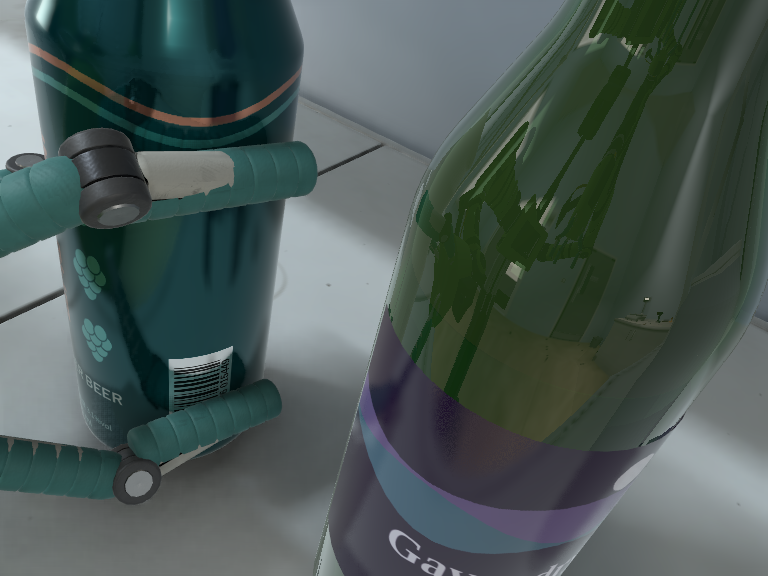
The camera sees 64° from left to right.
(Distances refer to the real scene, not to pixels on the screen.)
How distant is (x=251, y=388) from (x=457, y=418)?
0.355ft

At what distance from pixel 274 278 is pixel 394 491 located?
91 millimetres

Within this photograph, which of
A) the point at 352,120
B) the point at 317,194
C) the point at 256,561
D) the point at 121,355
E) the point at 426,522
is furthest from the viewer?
the point at 352,120

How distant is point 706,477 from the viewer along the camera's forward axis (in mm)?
274

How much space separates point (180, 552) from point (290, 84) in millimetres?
152

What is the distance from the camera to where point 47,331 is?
0.26 metres

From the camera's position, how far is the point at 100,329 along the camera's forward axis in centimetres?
17.8

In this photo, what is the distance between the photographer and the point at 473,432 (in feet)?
0.36

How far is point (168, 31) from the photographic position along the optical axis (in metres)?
0.13

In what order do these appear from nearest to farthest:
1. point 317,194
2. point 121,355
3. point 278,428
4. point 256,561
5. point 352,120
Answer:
1. point 121,355
2. point 256,561
3. point 278,428
4. point 317,194
5. point 352,120

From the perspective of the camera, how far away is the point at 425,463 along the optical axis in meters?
0.12

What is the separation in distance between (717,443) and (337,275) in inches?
8.16

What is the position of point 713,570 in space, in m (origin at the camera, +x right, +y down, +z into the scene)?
(0.128, 0.110, 0.237)

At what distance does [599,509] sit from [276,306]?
207mm

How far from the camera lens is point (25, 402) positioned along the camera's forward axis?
232 mm

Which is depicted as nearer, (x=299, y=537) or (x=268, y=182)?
(x=268, y=182)

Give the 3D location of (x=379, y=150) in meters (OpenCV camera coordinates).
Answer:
(-0.003, -0.106, 0.469)

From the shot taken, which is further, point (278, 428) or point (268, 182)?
point (278, 428)

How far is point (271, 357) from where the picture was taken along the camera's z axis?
27.6cm

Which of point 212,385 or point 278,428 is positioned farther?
point 278,428

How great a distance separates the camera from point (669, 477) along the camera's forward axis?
27.0 cm

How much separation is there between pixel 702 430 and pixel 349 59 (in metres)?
0.39

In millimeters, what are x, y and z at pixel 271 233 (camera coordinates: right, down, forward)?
(-33, -16, 180)
